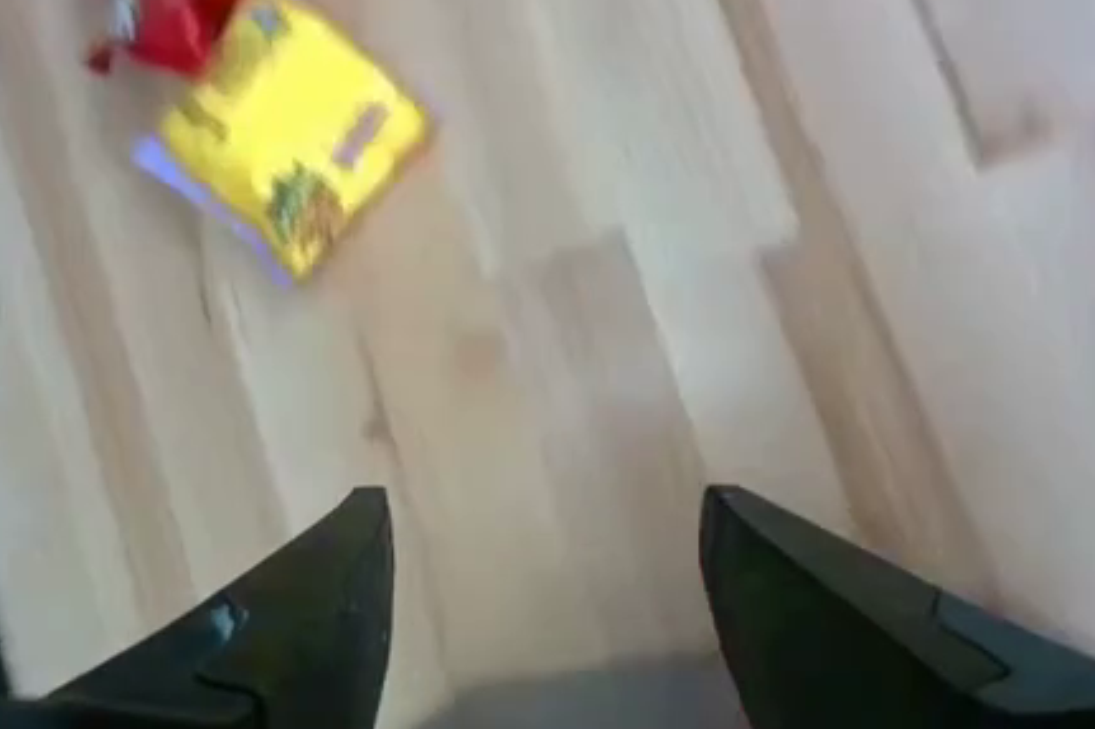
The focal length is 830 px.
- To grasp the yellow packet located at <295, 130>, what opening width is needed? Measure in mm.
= 66
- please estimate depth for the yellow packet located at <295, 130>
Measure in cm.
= 24.8
